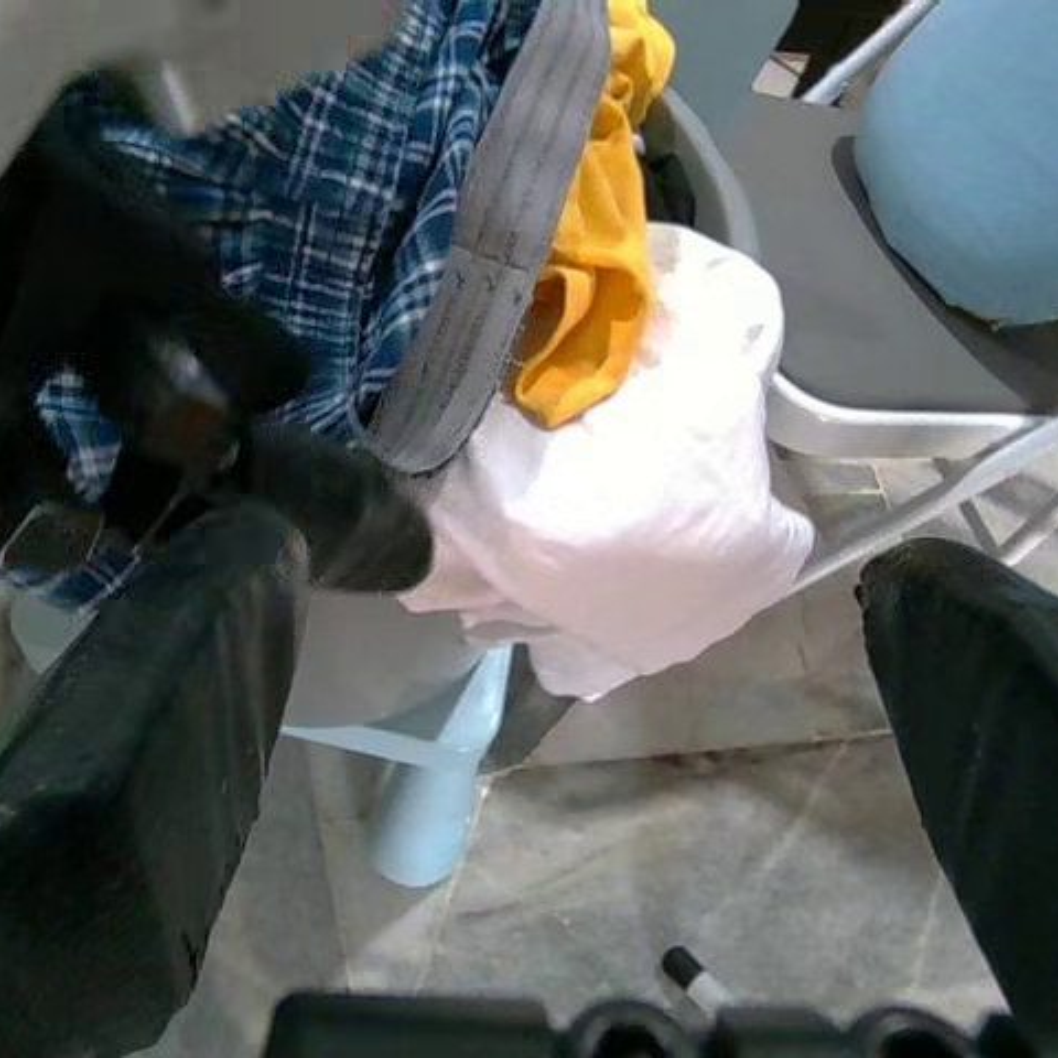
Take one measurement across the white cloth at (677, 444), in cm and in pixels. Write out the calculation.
True span ≈ 16.3 cm
Endpoints: (529, 646), (781, 304)
Span in the image = √((781 - 529)² + (646 - 304)²) = 425 px
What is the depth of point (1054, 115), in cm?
62.4
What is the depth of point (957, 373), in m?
0.657
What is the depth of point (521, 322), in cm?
27.8
